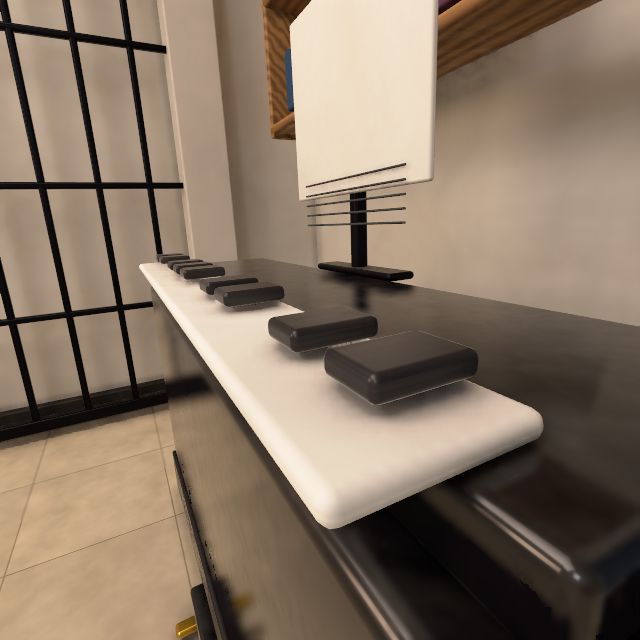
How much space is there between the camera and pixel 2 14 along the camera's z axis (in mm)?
1428

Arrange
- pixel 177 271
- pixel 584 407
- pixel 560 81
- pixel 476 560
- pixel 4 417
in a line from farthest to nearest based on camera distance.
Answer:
1. pixel 4 417
2. pixel 560 81
3. pixel 177 271
4. pixel 584 407
5. pixel 476 560

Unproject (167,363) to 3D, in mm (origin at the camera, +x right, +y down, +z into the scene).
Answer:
(-419, 120, 1062)

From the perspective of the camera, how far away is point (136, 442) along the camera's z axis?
170.9cm

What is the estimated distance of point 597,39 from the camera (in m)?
0.916

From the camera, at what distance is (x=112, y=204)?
71.69 inches

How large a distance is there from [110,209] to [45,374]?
841 millimetres

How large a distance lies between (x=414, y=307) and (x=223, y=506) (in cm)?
37.4

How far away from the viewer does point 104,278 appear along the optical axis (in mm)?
1866

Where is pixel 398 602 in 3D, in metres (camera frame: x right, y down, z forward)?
(0.036, 0.129, 0.176)

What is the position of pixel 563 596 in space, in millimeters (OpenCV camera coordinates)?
(83, 94, 131)

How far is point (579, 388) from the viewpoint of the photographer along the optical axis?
0.255 metres

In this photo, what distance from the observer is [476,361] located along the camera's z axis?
0.215 meters

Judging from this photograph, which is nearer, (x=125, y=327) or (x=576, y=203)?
(x=576, y=203)

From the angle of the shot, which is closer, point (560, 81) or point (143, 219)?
point (560, 81)

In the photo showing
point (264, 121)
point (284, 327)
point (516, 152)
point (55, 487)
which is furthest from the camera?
point (264, 121)

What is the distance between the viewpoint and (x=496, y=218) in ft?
4.032

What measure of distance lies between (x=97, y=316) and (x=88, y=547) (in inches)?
42.73

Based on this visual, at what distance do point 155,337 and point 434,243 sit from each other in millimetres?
1465

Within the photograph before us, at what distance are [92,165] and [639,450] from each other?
197.9cm

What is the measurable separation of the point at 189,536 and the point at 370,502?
1256 mm

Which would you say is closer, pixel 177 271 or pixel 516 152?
pixel 177 271

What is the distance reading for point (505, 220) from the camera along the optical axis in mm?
1202
